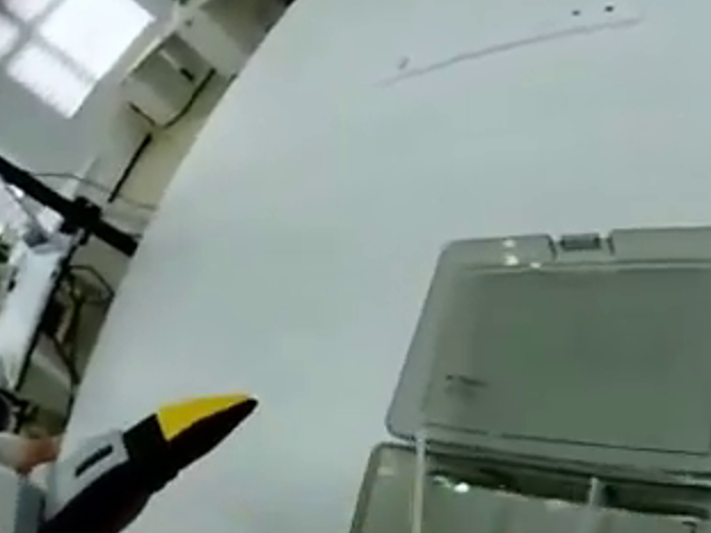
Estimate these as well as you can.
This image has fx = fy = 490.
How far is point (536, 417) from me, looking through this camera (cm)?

19.3

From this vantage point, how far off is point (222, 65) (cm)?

359.0

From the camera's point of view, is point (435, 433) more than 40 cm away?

no

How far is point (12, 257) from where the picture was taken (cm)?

258.8

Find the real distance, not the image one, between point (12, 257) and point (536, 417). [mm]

3344

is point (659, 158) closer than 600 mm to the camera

yes

